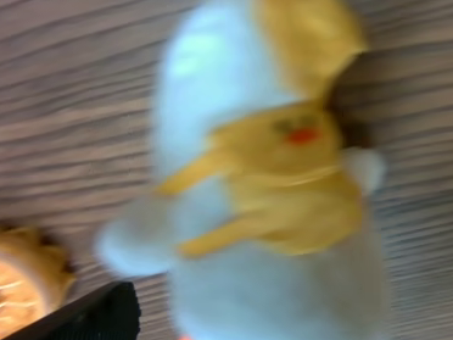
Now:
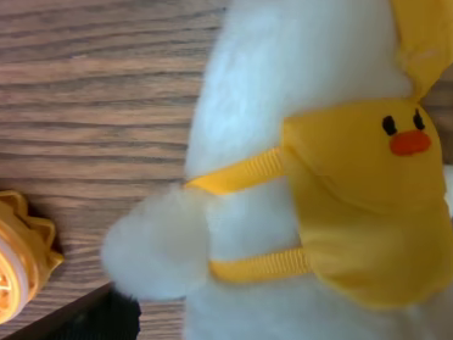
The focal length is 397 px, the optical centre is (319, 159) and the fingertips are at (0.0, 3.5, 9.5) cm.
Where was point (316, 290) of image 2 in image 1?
[253, 249]
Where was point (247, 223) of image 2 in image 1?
[197, 210]
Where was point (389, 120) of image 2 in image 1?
[285, 122]
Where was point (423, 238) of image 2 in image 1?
[324, 199]
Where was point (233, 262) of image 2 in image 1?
[192, 241]
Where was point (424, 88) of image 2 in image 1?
[311, 96]
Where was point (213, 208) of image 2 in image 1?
[172, 204]
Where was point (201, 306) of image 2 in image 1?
[176, 278]
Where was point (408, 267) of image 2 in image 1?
[315, 221]
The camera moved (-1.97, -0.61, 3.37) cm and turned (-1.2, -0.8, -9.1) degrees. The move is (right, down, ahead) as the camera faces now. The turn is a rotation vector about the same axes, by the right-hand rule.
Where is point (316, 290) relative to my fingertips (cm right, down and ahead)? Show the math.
In image 1: (253, 249)
Lens distortion: small
Corrected for the turn = (253, 249) rotated by (1.2, 0.8, 9.1) degrees = (246, 229)
Shift in x = 246 − 316 = -70 px
Pixels from centre = 246 − 319 = -73 px
Depth = (focal length × move right − pixels from centre × move ahead) / shift = (397 × (-1.97) − (-73) × 3.37) / (-70) = (-782.09 − (-246.01)) / (-70) = -536.08 / (-70) = 7.7 cm
Right of the camera = (x − centre x) × depth / focal length = (316 − 319) × 7.7 / 397 = -0.1 cm
Down from the camera = (y − centre y) × depth / focal length = (290 − 159) × 7.7 / 397 = 2.5 cm
Offset = (right, down, depth) − fingertips = (-0.1, 2.5, 7.7) − (0.0, 3.5, 9.5) = (-0.1, -1.0, -1.8) cm
Would closing now pinch that exact spot? maybe
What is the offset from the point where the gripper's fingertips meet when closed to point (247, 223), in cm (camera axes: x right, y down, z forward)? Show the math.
In image 1: (197, 210)
Lens distortion: small
Corrected for the turn = (197, 210) rotated by (1.2, 0.8, 9.1) degrees = (197, 182)
Shift in x = 197 − 247 = -50 px
Pixels from centre = 197 − 319 = -122 px
Depth = (focal length × move right − pixels from centre × move ahead) / shift = (397 × (-1.97) − (-122) × 3.37) / (-50) = (-782.09 − (-411.14)) / (-50) = -370.95 / (-50) = 7.4 cm
Right of the camera = (x − centre x) × depth / focal length = (247 − 319) × 7.4 / 397 = -1.3 cm
Down from the camera = (y − centre y) × depth / focal length = (223 − 159) × 7.4 / 397 = 1.2 cm
Offset = (right, down, depth) − fingertips = (-1.3, 1.2, 7.4) − (0.0, 3.5, 9.5) = (-1.3, -2.3, -2.1) cm
Would closing now pinch that exact spot? no
